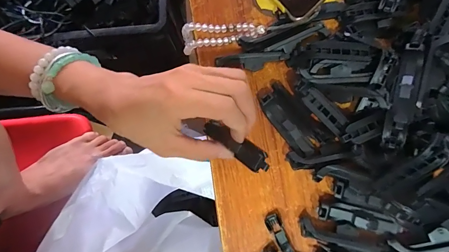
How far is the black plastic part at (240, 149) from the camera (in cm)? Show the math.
Opposite edges: (206, 122), (268, 169)
Physical span ≈ 6.5 cm
Apparent span = √((268 − 206)² + (169 − 122)²) = 78 px
Focal length ≈ 300 px
Depth = focal length × physical span / apparent span = 300 × 6.5 / 78 = 25.0 cm
